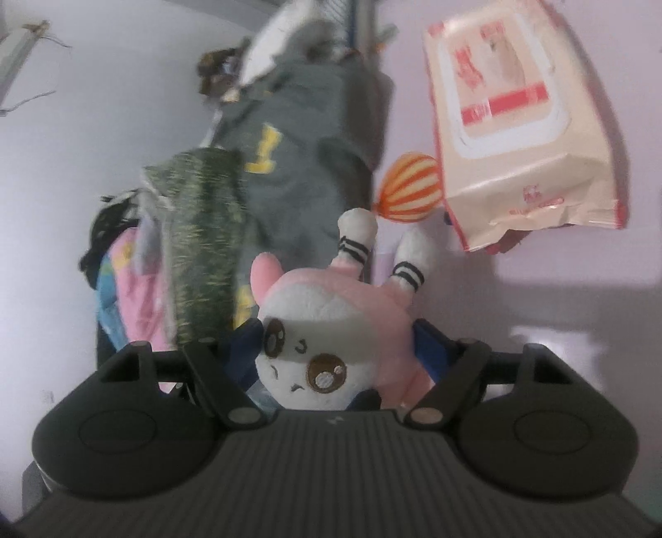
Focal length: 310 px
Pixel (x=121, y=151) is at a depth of 1887 mm.
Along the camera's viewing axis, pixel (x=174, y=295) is 402 mm out.
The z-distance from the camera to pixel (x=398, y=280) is 134 mm.
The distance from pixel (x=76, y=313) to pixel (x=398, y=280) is 2503 mm.
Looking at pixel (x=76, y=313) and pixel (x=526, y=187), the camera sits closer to pixel (x=526, y=187).
